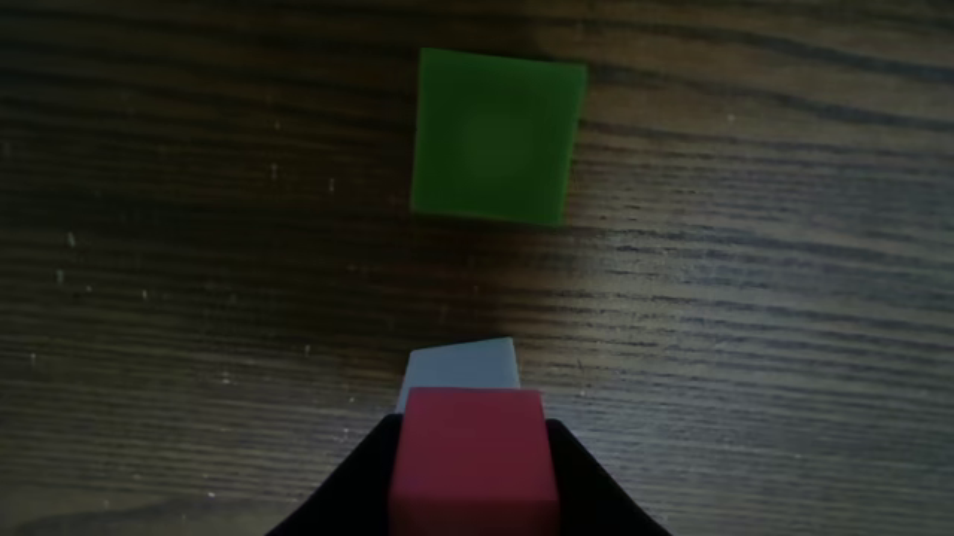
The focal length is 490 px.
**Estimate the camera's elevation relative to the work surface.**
4.2 inches

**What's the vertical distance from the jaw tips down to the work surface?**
1.1 inches

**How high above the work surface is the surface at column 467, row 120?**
1.1 inches

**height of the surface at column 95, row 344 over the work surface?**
0.0 inches

